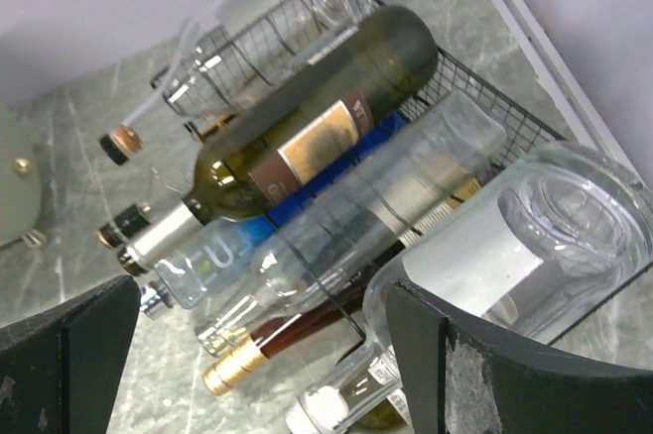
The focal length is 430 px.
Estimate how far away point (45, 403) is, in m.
0.091
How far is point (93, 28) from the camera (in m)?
0.578
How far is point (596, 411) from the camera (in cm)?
5.2
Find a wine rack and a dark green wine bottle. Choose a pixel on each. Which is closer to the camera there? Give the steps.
Wine rack: pixel (244, 47), depth ~ 37.2 cm
Dark green wine bottle: pixel (283, 141), depth ~ 31.3 cm
Compare the depths: 31.3 < 37.2
Closer: dark green wine bottle
